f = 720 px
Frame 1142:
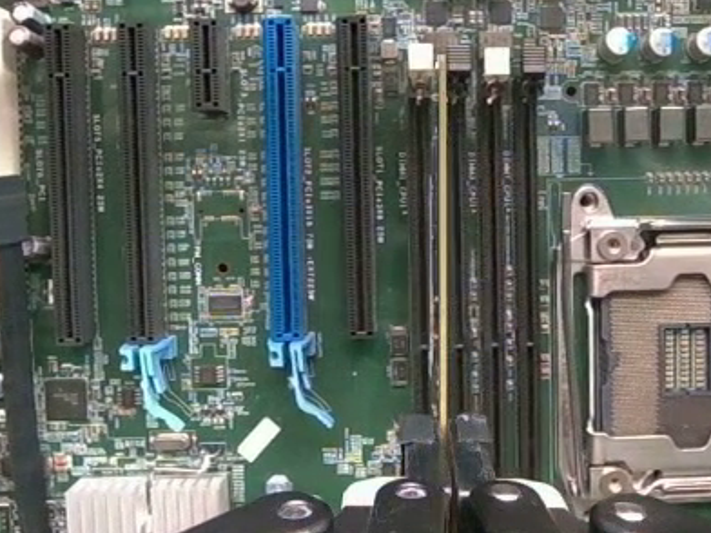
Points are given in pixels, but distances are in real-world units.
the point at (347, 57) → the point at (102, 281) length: 98mm
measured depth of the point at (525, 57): 187mm
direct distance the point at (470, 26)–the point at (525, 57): 26mm
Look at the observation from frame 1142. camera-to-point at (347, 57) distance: 200mm
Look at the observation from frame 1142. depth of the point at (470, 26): 205mm
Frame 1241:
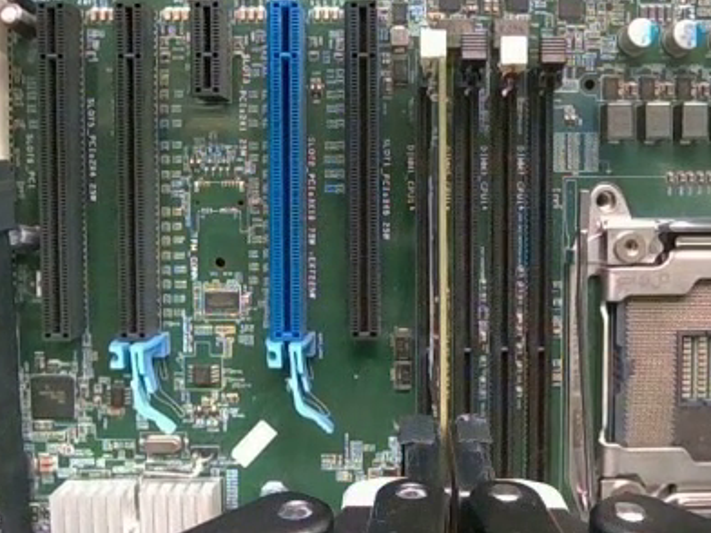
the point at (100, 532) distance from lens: 204mm
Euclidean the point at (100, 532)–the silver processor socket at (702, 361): 175mm
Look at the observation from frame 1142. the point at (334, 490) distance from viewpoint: 221mm
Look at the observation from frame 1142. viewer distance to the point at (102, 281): 217mm
